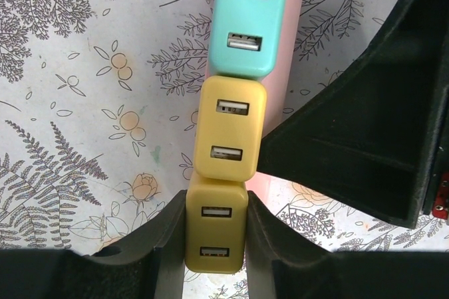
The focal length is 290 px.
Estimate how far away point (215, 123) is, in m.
0.109
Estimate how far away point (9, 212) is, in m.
0.191
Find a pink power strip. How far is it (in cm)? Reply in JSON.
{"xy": [274, 82], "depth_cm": 14.6}
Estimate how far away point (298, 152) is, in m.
0.132
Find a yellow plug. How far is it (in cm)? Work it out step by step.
Position in the image: (233, 96)
Edge pixels: (223, 179), (235, 79)
Size in pixels = √((235 − 223)² + (179 − 79)²) = 101 px
Real size ≈ 3.9 cm
Depth = focal length × real size ÷ size in pixels = 290 × 3.9 ÷ 101 = 11.2 cm
